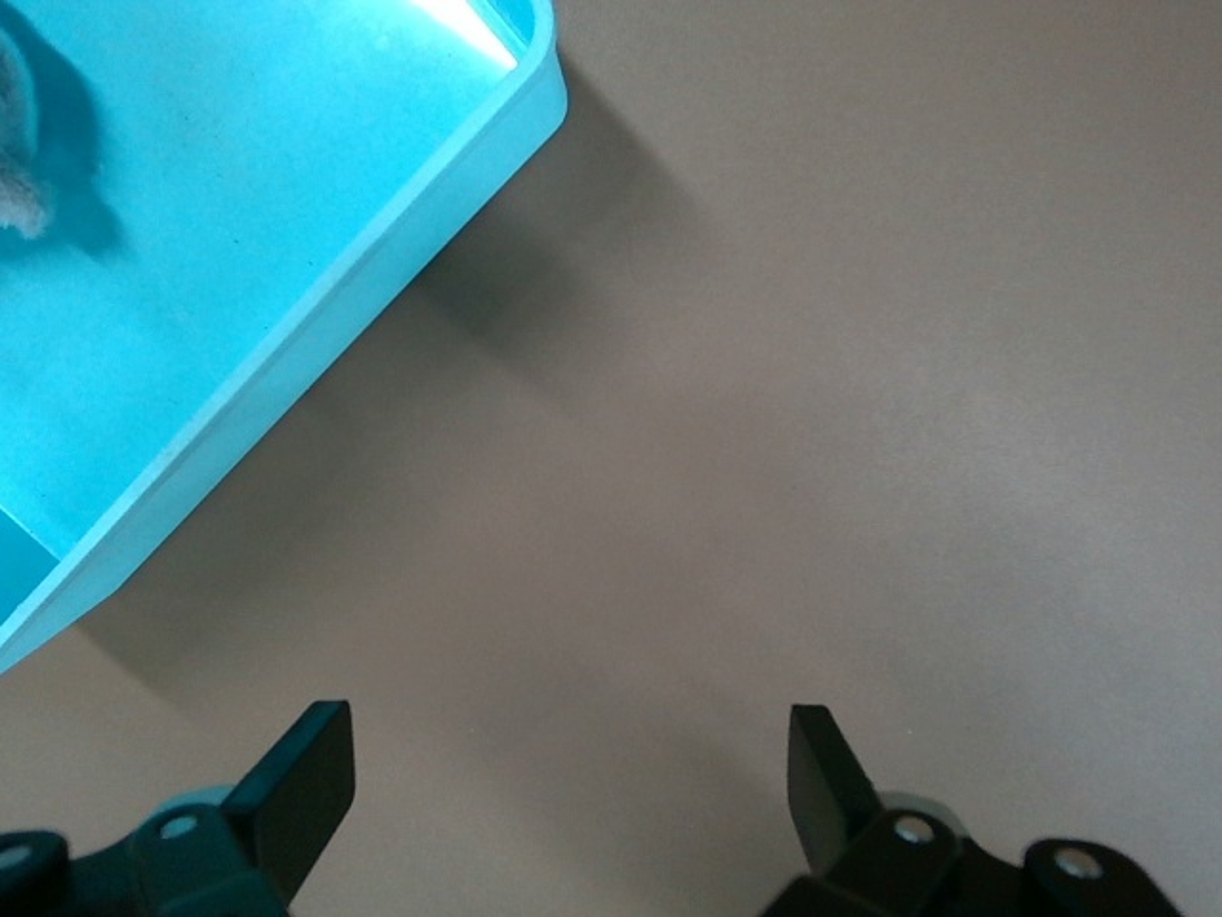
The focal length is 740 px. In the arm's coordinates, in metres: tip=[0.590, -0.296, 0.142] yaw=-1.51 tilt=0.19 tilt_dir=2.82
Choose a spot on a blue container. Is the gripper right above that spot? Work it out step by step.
Blue container: at (260, 163)
Where the gripper would land: (615, 528)
Offset right in the picture ~ -0.128 m
Offset up in the picture ~ 0.142 m
Picture right, in the arm's axes = (cos(yaw), sin(yaw)) = (cos(-1.51), sin(-1.51)) = (0.061, -0.998)
Picture up, in the arm's axes = (-sin(yaw), cos(yaw)) = (0.998, 0.061)
Move = offset right * picture right + offset up * picture up = -0.128 * (0.061, -0.998) + 0.142 * (0.998, 0.061) = (0.134, 0.136) m
Target = tip + move = (0.590, -0.296) + (0.134, 0.136) = (0.724, -0.160) m
Length of the move = sqrt(0.134**2 + 0.136**2) = 0.191 m
Lined up (within 0.02 m)? 0.191 >= 0.02, so no
